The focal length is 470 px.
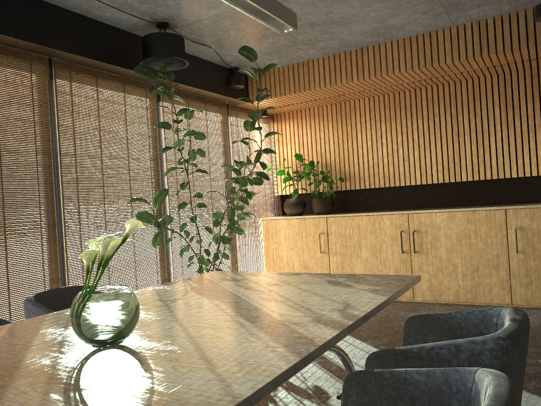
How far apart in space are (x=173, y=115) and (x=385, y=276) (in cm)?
380

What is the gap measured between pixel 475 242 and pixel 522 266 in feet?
1.99

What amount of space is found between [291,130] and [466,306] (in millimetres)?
3955

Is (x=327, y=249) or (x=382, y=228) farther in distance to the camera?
(x=327, y=249)

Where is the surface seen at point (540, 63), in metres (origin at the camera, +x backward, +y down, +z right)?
(-5.99, -1.78, 3.45)

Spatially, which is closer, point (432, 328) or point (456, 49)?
point (432, 328)

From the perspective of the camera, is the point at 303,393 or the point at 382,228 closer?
the point at 303,393

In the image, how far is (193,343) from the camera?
200 cm

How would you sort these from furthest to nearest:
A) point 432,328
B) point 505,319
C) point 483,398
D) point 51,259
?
1. point 51,259
2. point 432,328
3. point 505,319
4. point 483,398

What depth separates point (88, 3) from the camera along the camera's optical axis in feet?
14.5

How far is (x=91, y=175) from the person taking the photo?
4.93m

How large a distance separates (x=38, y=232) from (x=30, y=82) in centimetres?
141

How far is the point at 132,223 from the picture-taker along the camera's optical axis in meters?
2.08

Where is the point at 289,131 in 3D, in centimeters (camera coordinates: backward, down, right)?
(-813, -123, 33)

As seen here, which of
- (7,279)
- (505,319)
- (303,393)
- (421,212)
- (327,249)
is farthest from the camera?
(327,249)

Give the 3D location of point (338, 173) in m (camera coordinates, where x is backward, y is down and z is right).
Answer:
(-7.68, -0.48, 1.12)

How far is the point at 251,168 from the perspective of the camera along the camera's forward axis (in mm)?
7591

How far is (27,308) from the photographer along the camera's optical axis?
133 inches

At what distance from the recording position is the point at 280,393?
3.71 m

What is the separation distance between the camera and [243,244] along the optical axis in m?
7.28

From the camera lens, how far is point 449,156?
680cm

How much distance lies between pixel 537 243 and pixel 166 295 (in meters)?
4.73

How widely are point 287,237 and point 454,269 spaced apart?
2.55m
